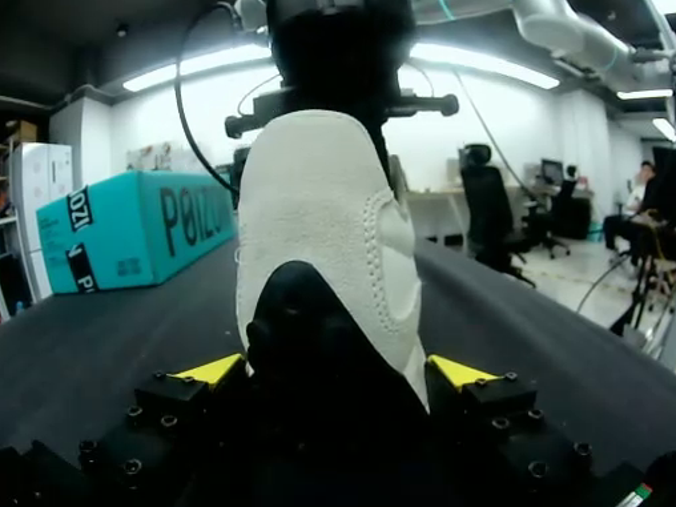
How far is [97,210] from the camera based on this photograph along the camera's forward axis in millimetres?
285

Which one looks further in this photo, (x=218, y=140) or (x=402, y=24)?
(x=218, y=140)

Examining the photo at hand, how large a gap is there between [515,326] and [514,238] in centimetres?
191.3

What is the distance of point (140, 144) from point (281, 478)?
3.99m

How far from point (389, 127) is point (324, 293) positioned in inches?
132.72

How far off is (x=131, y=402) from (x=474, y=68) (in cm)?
439.6

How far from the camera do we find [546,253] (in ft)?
8.68

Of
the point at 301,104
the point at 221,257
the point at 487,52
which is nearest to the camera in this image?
the point at 301,104

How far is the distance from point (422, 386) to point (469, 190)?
6.491ft

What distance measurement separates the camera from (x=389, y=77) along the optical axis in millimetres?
135

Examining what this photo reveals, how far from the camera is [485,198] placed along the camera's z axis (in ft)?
5.59

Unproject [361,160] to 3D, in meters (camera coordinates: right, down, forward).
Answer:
(0.007, -0.030, 0.087)

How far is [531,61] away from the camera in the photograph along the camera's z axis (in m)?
2.49

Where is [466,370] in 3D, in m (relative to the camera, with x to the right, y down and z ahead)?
(0.042, 0.039, 0.080)

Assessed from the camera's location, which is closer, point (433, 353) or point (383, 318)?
point (383, 318)

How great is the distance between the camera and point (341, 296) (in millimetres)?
74

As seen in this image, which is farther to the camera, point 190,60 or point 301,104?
point 190,60

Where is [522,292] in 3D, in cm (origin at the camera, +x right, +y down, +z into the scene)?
(16.5, 3.4, 21.1)

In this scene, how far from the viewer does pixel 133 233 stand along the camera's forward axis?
0.30 metres

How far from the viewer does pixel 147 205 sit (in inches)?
12.08

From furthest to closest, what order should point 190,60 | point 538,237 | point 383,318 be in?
point 190,60, point 538,237, point 383,318

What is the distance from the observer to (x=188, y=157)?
2594mm

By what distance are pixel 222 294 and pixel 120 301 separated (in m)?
0.15
